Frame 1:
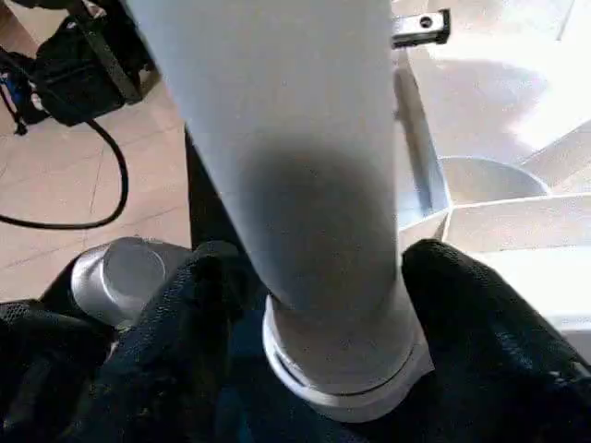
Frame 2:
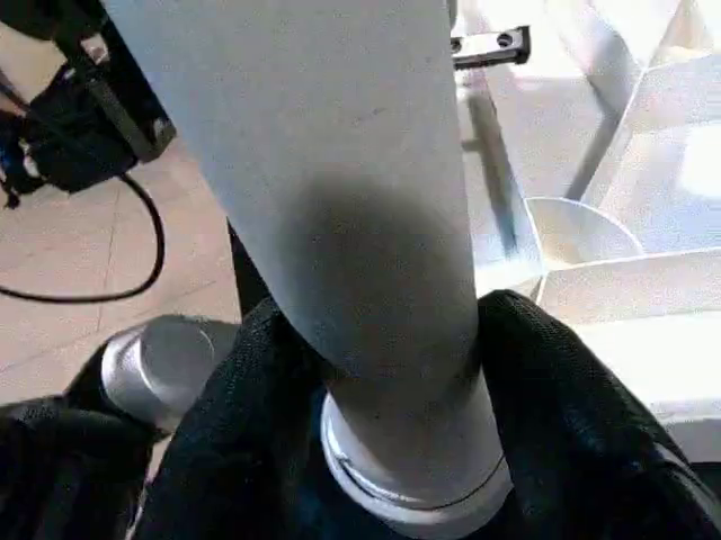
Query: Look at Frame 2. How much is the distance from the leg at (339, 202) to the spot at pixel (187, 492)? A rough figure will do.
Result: Best guess: 5 centimeters.
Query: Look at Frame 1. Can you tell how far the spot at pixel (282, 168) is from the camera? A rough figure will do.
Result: Roughly 7 centimeters.
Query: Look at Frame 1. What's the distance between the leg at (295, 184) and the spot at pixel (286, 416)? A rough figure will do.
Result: About 14 centimeters.
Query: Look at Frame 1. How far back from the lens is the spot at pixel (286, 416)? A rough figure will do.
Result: 16 centimeters, roughly.
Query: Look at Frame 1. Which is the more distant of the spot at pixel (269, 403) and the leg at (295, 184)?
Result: That's the spot at pixel (269, 403).
